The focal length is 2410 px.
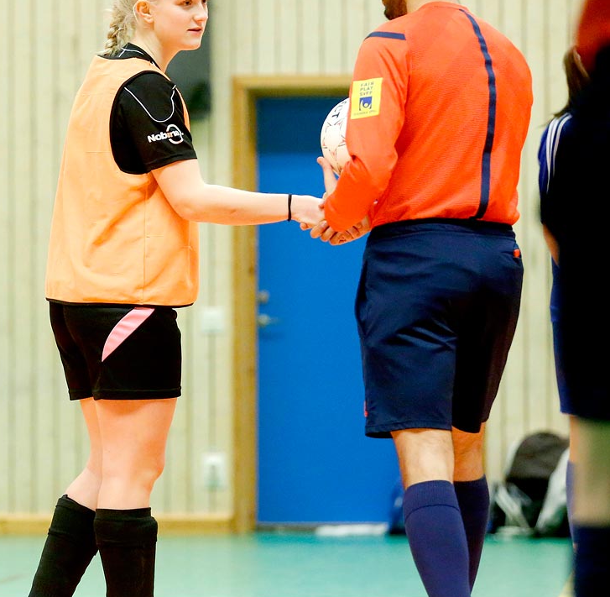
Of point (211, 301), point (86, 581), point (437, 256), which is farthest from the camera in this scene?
point (211, 301)

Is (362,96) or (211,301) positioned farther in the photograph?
(211,301)

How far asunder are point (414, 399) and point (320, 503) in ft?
30.7

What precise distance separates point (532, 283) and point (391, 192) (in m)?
8.85

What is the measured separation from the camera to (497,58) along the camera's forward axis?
5227mm

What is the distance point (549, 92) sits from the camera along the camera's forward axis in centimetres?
1389

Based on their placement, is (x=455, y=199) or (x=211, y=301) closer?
(x=455, y=199)

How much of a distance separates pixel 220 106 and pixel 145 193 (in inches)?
335

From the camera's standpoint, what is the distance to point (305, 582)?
31.5 ft

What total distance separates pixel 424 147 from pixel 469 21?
0.35 meters

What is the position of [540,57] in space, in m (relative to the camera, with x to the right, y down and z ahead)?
(1.36, -1.39, 13.87)

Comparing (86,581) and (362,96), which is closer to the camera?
(362,96)

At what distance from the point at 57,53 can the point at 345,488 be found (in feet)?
10.0

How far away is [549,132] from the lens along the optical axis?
289 inches

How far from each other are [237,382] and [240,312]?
1.34 feet

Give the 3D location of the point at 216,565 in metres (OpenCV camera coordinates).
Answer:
(-0.40, 1.19, 10.73)

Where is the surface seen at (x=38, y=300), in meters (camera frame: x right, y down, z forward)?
(-1.56, 0.01, 14.05)

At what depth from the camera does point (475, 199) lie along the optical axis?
504 centimetres

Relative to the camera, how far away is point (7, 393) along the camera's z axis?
46.0 feet

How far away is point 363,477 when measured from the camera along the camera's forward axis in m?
14.1

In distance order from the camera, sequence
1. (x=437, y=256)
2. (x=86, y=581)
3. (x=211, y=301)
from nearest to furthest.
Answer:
(x=437, y=256) → (x=86, y=581) → (x=211, y=301)

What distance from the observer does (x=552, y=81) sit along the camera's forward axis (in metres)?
13.9

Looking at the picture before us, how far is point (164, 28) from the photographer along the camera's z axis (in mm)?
5744
